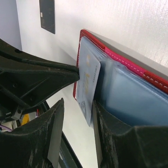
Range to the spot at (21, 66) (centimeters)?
15.5 centimetres
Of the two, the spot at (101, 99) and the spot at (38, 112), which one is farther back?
the spot at (38, 112)
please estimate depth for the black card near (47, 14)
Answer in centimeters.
25.1 centimetres
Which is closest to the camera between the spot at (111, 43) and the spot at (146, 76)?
the spot at (146, 76)
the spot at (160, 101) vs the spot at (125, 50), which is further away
the spot at (125, 50)
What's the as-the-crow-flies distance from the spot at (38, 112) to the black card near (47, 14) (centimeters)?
34.8 centimetres
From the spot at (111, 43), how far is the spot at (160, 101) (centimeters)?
6.8 centimetres
